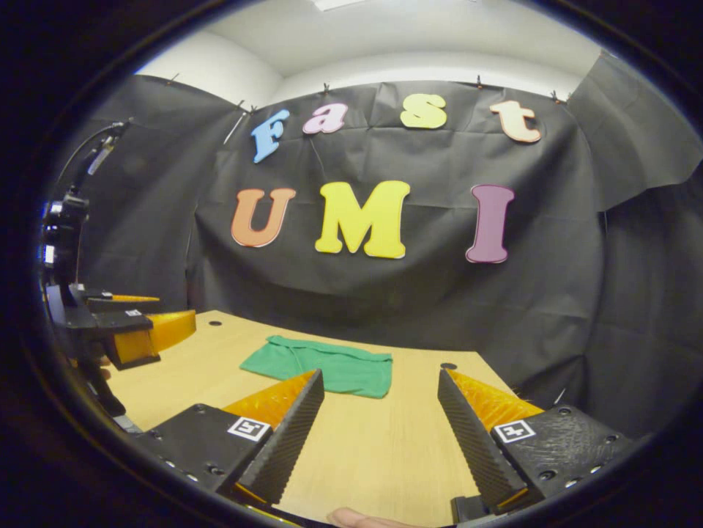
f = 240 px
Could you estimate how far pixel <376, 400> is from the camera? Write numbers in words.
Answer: four hundred fifty-six millimetres
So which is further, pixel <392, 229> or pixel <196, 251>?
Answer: pixel <196, 251>
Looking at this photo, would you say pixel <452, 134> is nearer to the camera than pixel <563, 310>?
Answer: no
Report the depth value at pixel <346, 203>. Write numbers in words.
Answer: eight hundred eighty-three millimetres
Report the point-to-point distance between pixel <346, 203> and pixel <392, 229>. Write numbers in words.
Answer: two hundred twenty millimetres
